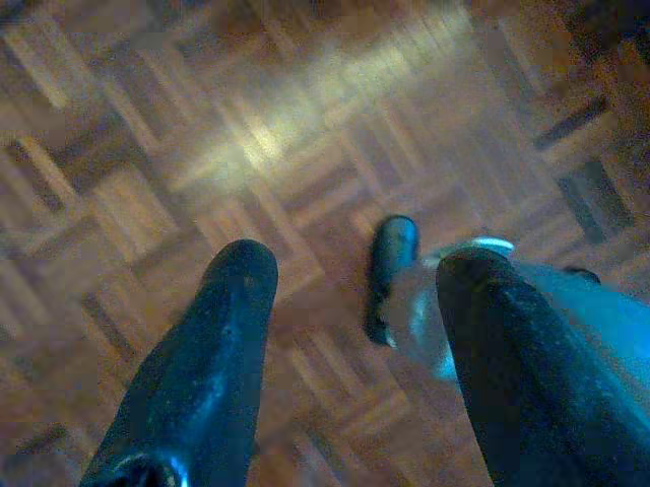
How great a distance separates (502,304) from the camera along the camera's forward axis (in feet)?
0.233

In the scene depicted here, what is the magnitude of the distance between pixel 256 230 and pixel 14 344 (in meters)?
0.434

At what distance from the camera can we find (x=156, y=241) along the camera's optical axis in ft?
2.090

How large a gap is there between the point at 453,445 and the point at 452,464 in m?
0.033

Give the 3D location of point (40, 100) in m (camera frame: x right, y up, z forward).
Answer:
(-0.436, 0.218, 0.610)

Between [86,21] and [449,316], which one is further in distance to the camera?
[86,21]

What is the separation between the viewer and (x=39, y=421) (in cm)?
66.7

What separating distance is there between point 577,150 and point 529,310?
2.254 ft

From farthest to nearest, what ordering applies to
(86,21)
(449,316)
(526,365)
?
1. (86,21)
2. (449,316)
3. (526,365)

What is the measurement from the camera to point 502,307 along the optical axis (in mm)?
71

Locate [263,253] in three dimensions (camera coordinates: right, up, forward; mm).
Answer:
(-15, -2, 97)

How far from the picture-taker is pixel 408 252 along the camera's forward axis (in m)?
0.615

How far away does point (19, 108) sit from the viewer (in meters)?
0.610

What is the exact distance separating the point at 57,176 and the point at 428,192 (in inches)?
22.56

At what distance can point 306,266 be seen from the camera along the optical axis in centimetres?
64.6

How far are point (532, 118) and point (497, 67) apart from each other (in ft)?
0.312

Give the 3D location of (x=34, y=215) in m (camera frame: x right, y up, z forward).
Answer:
(-0.461, 0.047, 0.633)

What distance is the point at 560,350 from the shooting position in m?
0.061

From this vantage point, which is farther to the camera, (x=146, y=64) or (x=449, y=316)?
(x=146, y=64)

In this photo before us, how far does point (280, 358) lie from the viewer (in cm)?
66.1

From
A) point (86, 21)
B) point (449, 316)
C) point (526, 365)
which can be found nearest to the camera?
point (526, 365)

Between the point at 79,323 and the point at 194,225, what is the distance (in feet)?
0.811

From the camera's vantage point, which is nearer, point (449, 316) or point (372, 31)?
point (449, 316)
